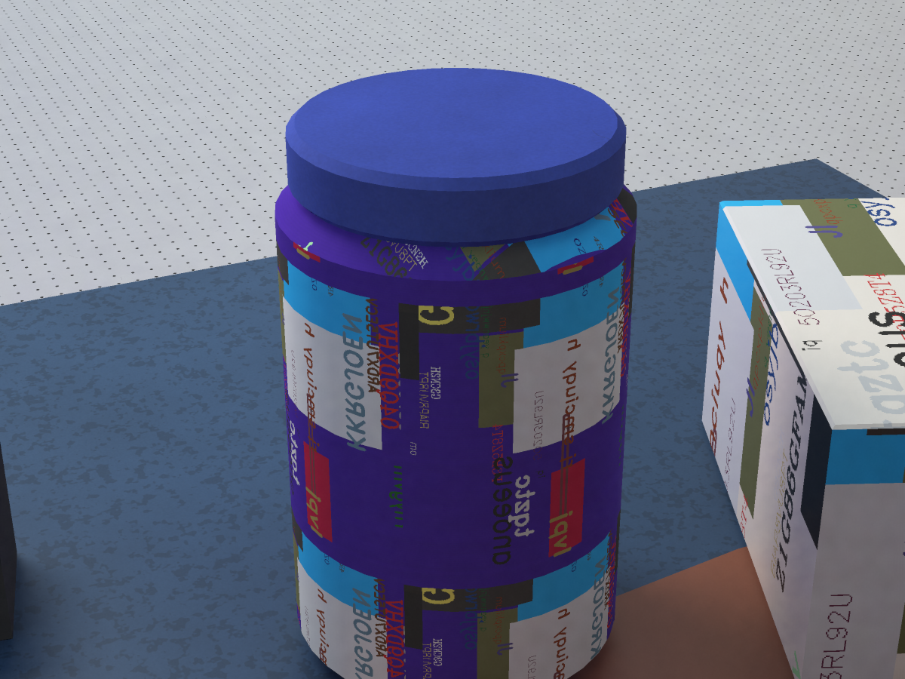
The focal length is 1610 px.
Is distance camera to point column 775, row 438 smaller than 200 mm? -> no
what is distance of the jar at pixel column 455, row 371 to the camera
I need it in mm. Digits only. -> 332
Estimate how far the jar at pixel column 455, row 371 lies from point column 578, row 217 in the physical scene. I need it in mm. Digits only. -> 40
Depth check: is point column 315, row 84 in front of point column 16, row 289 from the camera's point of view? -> no
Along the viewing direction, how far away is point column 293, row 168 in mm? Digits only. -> 340
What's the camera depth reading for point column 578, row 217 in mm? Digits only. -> 331
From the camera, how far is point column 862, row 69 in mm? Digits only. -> 3387
